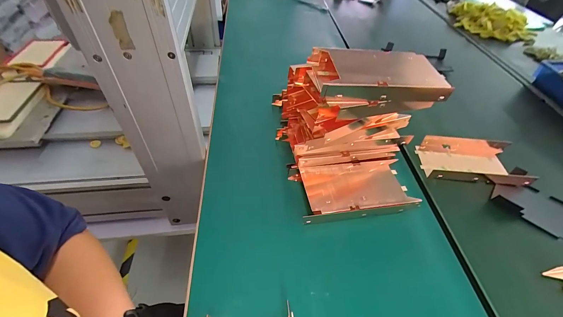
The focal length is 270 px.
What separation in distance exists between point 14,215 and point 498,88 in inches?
47.13

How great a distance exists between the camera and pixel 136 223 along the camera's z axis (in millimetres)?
581

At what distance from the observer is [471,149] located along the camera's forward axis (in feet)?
1.63

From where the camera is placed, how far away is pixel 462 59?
0.90m

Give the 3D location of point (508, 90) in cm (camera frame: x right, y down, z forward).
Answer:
(73.8, -22.3, 86.8)

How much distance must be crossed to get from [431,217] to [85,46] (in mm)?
533

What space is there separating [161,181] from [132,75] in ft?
0.69

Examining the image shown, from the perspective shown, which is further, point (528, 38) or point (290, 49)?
point (290, 49)

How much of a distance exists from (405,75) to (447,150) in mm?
230

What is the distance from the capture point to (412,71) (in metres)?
0.35

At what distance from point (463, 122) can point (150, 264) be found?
4.356 feet

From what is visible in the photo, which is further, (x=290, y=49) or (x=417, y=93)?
(x=290, y=49)

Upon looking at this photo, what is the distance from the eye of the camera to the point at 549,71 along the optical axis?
0.62 m

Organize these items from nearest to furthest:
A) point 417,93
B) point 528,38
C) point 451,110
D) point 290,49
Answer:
1. point 417,93
2. point 528,38
3. point 451,110
4. point 290,49

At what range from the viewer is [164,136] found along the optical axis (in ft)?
1.28

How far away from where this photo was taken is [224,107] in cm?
65.0

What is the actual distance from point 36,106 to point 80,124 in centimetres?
8.8

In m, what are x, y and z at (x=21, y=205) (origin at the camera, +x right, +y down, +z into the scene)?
(-0.263, 0.047, 0.269)

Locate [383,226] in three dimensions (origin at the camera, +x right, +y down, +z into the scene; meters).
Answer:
(0.166, 0.110, 0.432)

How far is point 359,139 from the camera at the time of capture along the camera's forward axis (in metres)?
0.40

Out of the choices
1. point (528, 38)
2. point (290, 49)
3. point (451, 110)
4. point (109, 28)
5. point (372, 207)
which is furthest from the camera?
point (290, 49)

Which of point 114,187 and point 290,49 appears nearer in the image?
point 114,187

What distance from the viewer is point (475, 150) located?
49.7 cm
